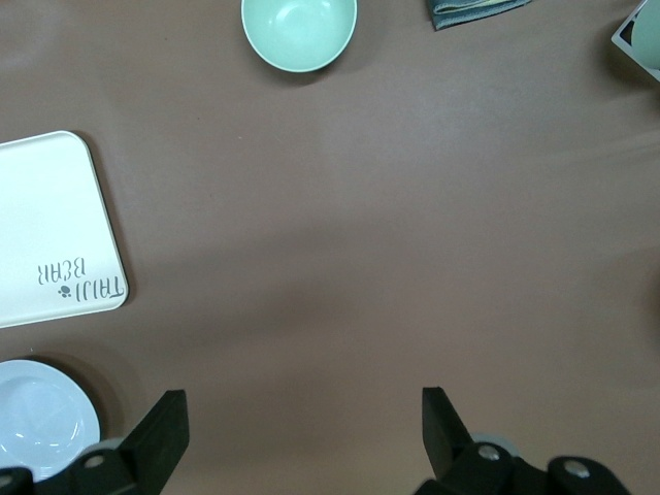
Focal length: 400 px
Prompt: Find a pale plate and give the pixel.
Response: <41, 418>

